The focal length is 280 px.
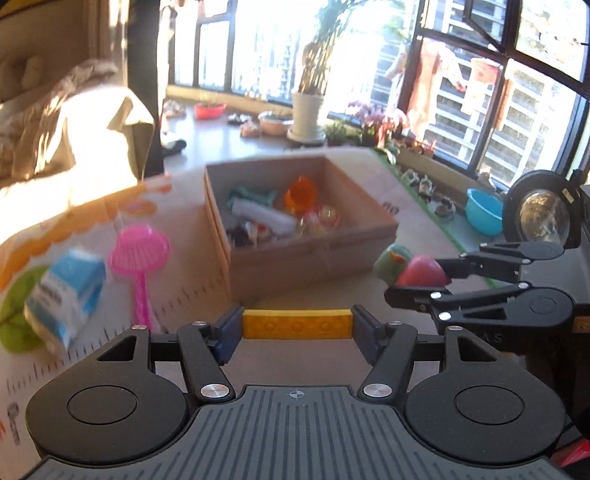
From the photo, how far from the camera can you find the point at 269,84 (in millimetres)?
2576

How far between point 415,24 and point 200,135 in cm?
191.0

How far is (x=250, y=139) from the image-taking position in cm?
210.6

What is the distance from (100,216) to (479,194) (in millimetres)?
1955

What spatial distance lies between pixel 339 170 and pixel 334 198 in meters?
0.05

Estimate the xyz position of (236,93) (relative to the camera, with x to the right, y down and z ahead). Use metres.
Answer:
(-0.658, -1.648, 2.679)

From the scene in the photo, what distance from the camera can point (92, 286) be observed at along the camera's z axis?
0.23 metres

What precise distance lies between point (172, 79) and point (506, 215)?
13.504 ft

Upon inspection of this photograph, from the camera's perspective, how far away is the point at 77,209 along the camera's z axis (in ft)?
1.17

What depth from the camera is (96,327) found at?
21.8cm

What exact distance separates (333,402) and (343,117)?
2.20m

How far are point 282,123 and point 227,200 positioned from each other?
6.506 ft

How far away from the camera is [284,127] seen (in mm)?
2132

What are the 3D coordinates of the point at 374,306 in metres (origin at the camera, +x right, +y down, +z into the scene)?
(0.085, 0.068, 0.289)

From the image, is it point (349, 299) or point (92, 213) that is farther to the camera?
point (92, 213)

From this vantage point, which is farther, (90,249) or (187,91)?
(187,91)

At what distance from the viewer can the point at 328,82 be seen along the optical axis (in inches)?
71.76

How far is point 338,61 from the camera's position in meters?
1.79

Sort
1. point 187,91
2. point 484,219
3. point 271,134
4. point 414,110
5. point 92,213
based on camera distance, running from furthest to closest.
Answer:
point 187,91
point 271,134
point 414,110
point 484,219
point 92,213

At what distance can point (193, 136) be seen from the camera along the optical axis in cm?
208.7

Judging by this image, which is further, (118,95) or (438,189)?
(438,189)

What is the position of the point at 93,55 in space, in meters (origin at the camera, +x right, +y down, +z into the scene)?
(-0.886, -0.819, 0.745)

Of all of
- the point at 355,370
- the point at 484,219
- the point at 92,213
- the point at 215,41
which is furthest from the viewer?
the point at 215,41
